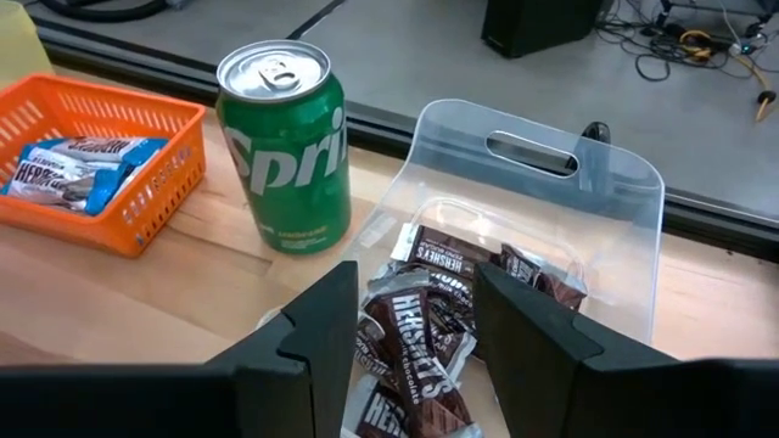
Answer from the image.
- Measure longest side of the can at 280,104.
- Roughly 12.5 cm.
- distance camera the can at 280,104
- Roughly 17.9 cm.
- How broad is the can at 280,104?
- Roughly 5.9 cm.
